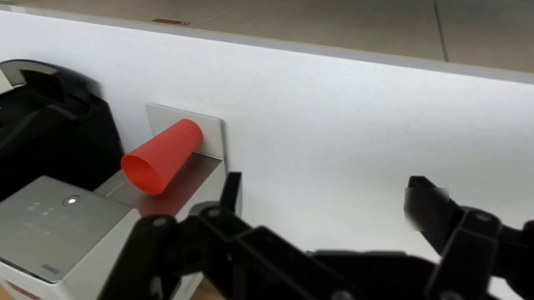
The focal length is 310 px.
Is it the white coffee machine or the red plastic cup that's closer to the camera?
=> The white coffee machine.
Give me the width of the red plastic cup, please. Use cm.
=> 7.7 centimeters.
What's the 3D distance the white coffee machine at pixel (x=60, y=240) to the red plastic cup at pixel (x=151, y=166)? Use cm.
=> 18.7 centimeters.
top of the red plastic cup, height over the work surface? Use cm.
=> 17.2 centimeters.
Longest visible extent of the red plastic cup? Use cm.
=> 16.0 centimeters.
